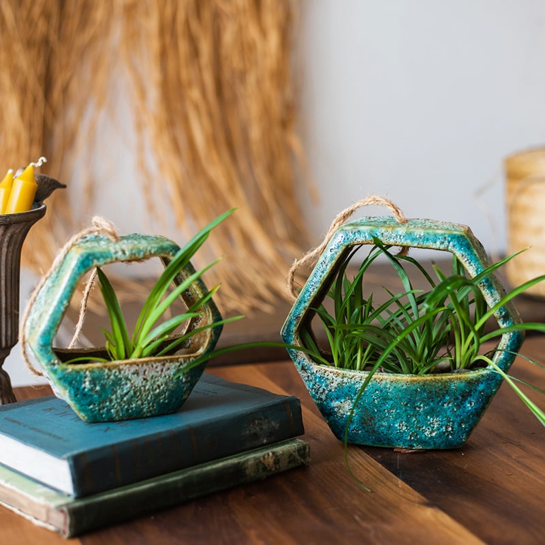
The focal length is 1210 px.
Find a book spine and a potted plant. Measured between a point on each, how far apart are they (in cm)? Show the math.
Book spine: pixel (180, 486), depth ≈ 84.3 cm
Potted plant: pixel (126, 355), depth ≈ 88.8 cm
Difference in the image plane ≈ 9.8 cm
Depth difference = 88.8 - 84.3 = 4.5 cm
Straight-line distance = √(difference in the image plane² + depth difference²) = √(9.8² + 4.5²) = 10.8 cm
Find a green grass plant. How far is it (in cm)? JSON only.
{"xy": [157, 308], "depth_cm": 87.7}
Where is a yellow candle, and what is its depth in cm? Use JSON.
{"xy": [22, 191], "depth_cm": 98.8}
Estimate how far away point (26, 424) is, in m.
0.878
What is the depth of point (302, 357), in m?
0.952
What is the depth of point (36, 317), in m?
0.865
